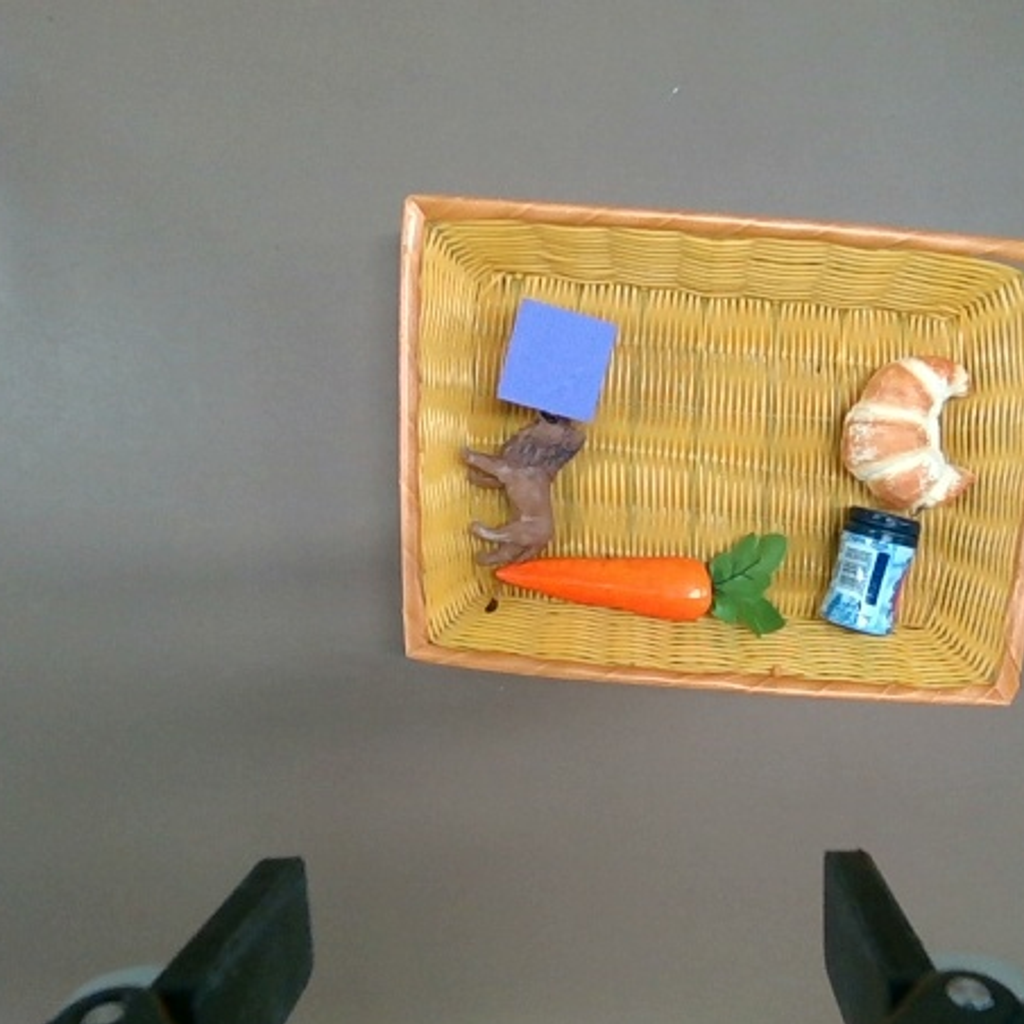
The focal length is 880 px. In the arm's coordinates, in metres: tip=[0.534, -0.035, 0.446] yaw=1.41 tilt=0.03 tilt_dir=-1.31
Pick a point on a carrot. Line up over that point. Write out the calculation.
Carrot: at (671, 587)
Spot straight below the gripper: (625, 550)
Error right in the image: about 0.031 m
Error up in the image: about -0.021 m
Image right, in the arm's axes = (cos(yaw), sin(yaw)) = (cos(1.41), sin(1.41)) = (0.160, 0.987)
Image up, in the arm's axes = (-sin(yaw), cos(yaw)) = (-0.987, 0.160)
Move = error right * image right + error up * image up = 0.031 * (0.160, 0.987) + (-0.021) * (-0.987, 0.160) = (0.026, 0.027) m
Goal = tip + move = (0.534, -0.035) + (0.026, 0.027) = (0.560, -0.008) m
Distance to move = sqrt(0.026^2 + 0.027^2) = 0.037 m
Already lined up (within 0.02 m)? 0.037 >= 0.02, so no
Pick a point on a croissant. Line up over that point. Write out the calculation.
Croissant: at (891, 429)
Spot straight below the gripper: (625, 550)
Error right in the image: about 0.169 m
Error up in the image: about 0.081 m
Image right, in the arm's axes = (cos(yaw), sin(yaw)) = (cos(1.41), sin(1.41)) = (0.160, 0.987)
Image up, in the arm's axes = (-sin(yaw), cos(yaw)) = (-0.987, 0.160)
Move = error right * image right + error up * image up = 0.169 * (0.160, 0.987) + 0.081 * (-0.987, 0.160) = (-0.053, 0.180) m
Goal = tip + move = (0.534, -0.035) + (-0.053, 0.180) = (0.481, 0.145) m
Distance to move = sqrt((-0.053)^2 + 0.180^2) = 0.188 m
Already lined up (within 0.02 m)? 0.188 >= 0.02, so no
